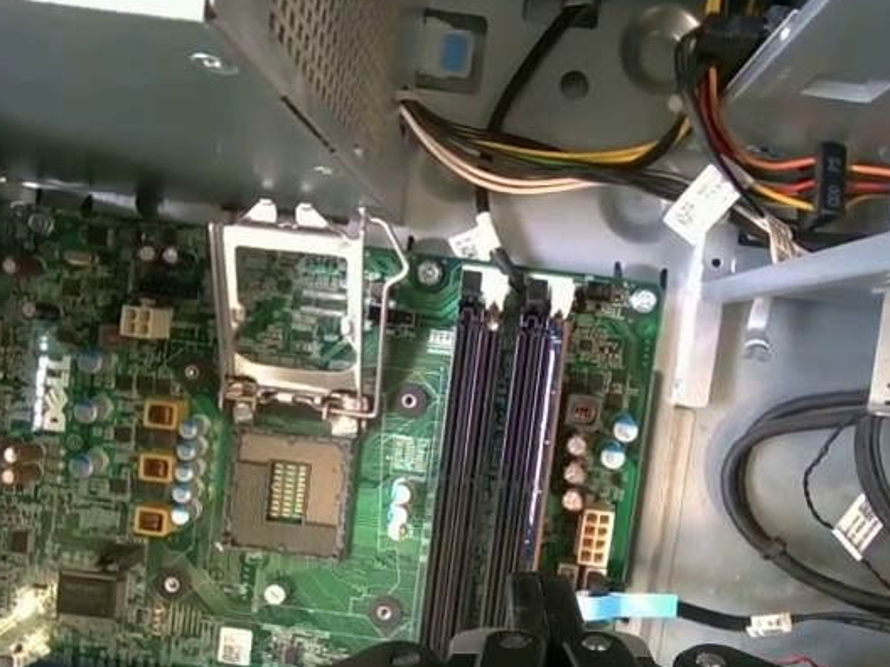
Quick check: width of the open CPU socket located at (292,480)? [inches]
~1.6 inches.
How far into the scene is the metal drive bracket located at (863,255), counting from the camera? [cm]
~12.3 centimetres.
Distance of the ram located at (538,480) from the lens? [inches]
~7.8 inches.
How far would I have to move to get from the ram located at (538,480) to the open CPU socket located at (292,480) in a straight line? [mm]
~87 millimetres.
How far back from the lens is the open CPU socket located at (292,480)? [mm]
~227 millimetres.
